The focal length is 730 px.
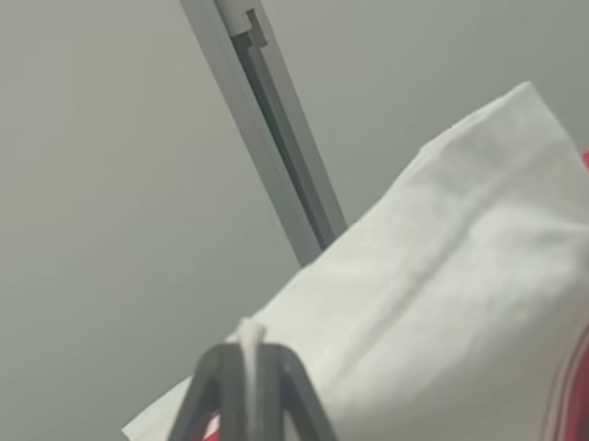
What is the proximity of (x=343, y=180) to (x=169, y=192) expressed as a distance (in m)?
0.187

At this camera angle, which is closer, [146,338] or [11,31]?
[11,31]

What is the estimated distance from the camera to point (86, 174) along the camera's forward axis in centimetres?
60.8

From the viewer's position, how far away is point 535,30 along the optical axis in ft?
2.665

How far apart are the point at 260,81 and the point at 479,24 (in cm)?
25.0

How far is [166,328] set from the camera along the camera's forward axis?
67.0 cm

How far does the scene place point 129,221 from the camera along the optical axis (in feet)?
2.081

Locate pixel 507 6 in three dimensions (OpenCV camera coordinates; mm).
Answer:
(221, -222, 789)

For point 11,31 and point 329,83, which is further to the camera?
point 329,83

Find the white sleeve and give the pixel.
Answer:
(455, 341)

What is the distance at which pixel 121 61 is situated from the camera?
60.6 centimetres

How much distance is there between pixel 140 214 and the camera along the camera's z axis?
0.637 m

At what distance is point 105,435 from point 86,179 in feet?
0.785

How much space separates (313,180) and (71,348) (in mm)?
280

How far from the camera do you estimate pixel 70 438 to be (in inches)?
25.32

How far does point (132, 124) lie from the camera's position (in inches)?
24.41

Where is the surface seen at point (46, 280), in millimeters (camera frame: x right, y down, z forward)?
(-210, 53, 608)
